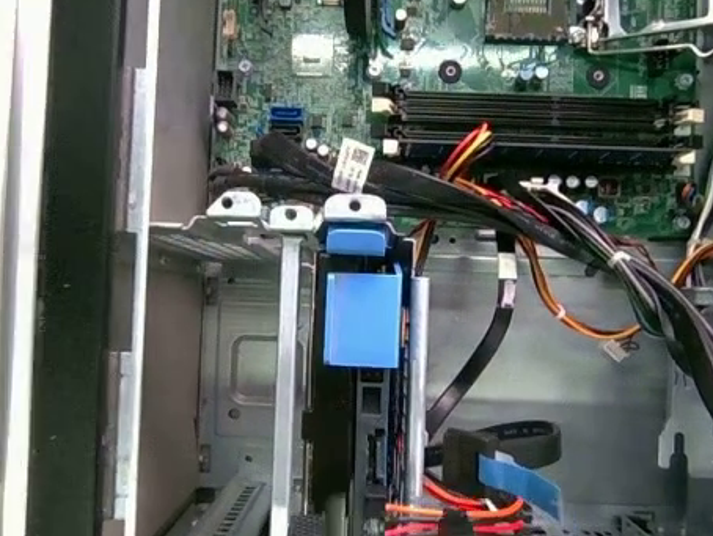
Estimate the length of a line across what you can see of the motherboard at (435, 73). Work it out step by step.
Actual size ≈ 24.4 cm
Opposite edges: (215, 73), (698, 73)
Size in pixels = 698 - 215 = 483 px
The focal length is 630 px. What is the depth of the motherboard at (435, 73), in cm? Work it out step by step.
Depth = focal length * actual size / size in pixels = 630 * 24.4 / 483 = 31.8 cm
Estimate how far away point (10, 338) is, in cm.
33.8
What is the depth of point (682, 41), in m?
0.30
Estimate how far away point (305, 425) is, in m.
0.18
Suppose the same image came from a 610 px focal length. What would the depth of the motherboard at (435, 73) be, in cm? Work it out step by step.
Depth = focal length * actual size / size in pixels = 610 * 24.4 / 483 = 30.8 cm
